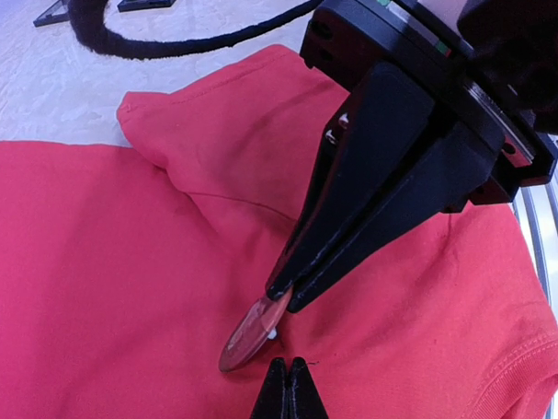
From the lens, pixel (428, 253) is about 16 cm away.
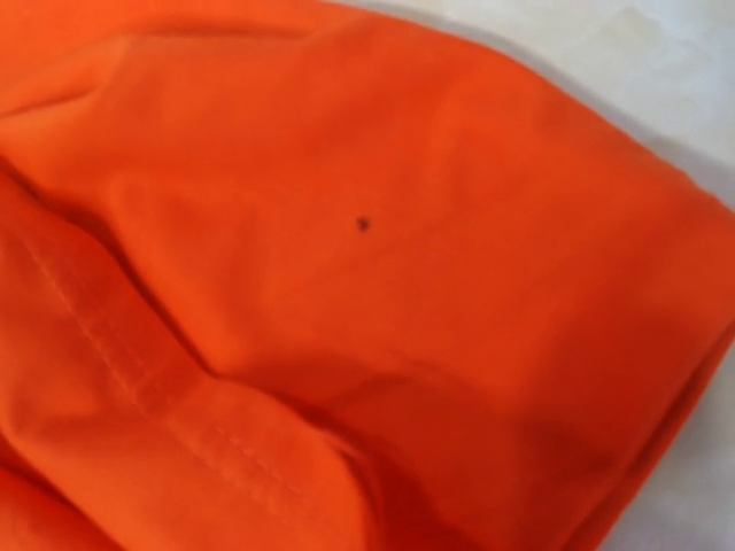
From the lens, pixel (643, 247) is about 11 cm away.
